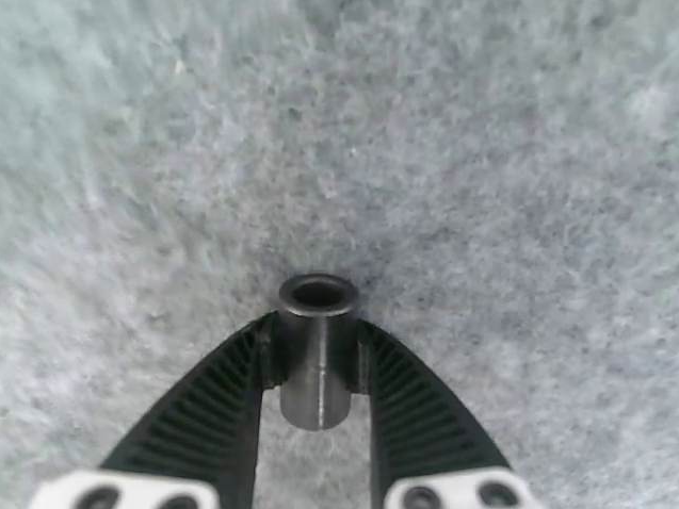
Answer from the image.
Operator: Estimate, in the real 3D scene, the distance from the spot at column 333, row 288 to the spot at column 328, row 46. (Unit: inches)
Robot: 2.1 inches.
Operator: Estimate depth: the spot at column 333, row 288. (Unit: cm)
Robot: 11.6 centimetres.
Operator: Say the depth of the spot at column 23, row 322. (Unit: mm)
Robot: 131 millimetres.
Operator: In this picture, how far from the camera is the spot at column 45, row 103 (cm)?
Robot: 11.0 centimetres.
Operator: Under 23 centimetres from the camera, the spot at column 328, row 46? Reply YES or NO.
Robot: YES.
